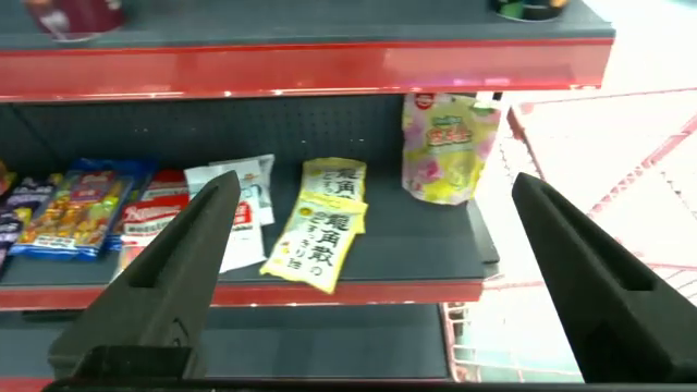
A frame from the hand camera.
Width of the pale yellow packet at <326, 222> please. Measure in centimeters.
12.2
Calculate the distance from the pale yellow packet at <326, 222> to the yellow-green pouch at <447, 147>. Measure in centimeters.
25.6
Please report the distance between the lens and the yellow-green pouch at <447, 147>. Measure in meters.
0.645
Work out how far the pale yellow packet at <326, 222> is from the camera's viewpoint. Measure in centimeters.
65.3
